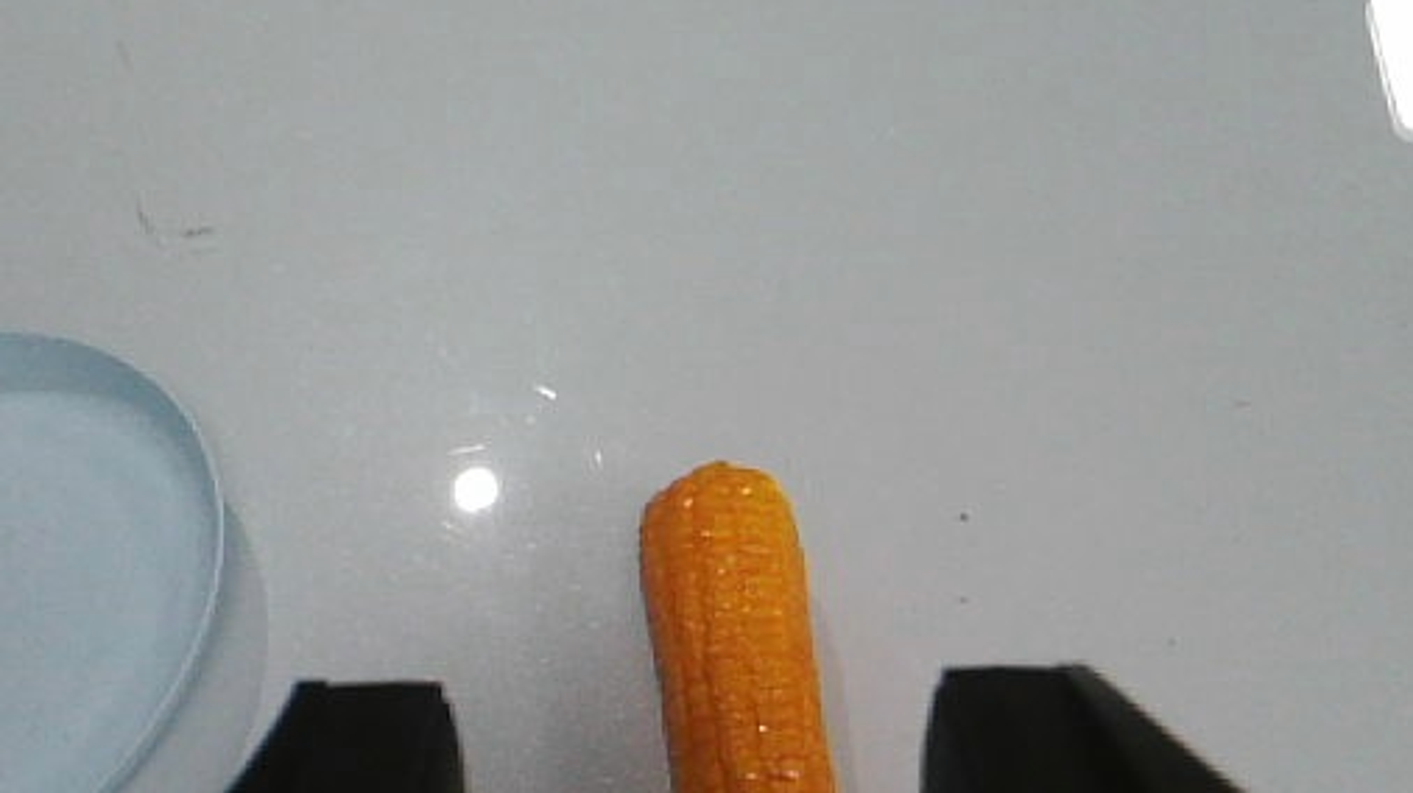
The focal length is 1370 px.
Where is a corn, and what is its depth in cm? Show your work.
Position in the image: (746, 724)
Opposite edges: (669, 753), (826, 730)
Span in pixels = √((826 - 669)² + (753 - 730)²) = 159 px
Real span ≈ 3.9 cm
Distance = focal length · real span / span in pixels = 1370 · 3.9 / 159 = 33.6 cm
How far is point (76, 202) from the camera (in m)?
0.493
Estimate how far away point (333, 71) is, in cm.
52.1
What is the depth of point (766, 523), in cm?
35.7
